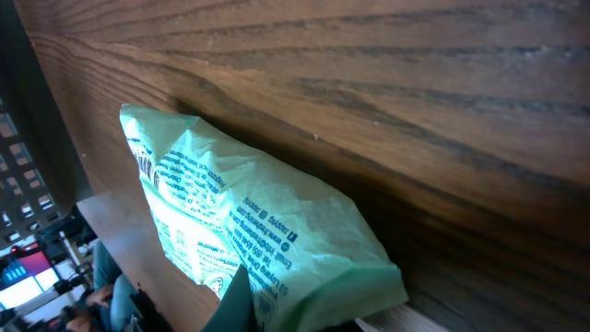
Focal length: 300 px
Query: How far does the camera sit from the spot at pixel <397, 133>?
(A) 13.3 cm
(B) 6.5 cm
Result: (B)
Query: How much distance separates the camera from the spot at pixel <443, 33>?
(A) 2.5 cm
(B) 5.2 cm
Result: (B)
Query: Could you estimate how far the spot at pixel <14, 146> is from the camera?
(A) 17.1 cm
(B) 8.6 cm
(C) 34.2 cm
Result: (C)
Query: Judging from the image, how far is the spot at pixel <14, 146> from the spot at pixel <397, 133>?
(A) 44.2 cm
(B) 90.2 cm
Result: (A)
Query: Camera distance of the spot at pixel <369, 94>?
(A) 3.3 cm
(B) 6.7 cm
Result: (B)
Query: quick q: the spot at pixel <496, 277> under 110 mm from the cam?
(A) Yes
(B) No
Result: (A)
